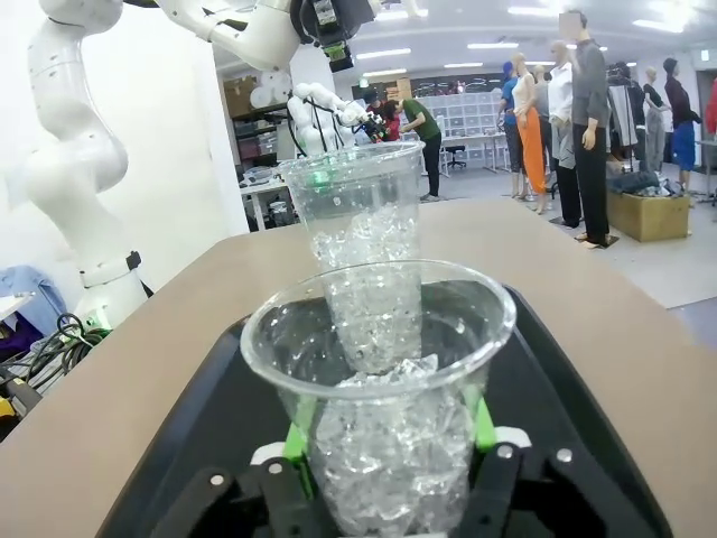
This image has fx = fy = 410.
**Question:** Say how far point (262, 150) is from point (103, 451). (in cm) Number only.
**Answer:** 693.5

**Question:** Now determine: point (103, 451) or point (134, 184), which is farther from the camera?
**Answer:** point (134, 184)

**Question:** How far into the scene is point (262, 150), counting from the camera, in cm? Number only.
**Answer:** 660.9

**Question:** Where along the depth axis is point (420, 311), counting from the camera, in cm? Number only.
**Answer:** 15.9

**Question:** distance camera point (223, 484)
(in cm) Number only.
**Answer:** 9.3

